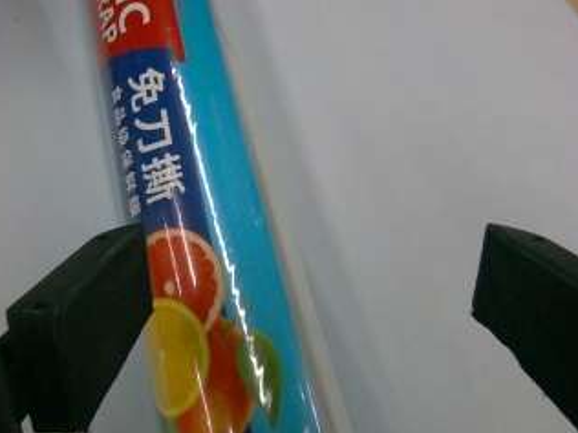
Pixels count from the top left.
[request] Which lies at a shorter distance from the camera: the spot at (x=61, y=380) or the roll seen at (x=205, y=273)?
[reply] spot at (x=61, y=380)
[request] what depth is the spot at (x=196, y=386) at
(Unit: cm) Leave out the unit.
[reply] 10
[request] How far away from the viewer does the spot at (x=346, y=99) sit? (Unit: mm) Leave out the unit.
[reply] 214
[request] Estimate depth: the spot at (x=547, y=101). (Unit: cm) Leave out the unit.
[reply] 24
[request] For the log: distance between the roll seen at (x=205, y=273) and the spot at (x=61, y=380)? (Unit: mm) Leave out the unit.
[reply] 54
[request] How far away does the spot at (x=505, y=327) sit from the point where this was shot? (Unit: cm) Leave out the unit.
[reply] 9
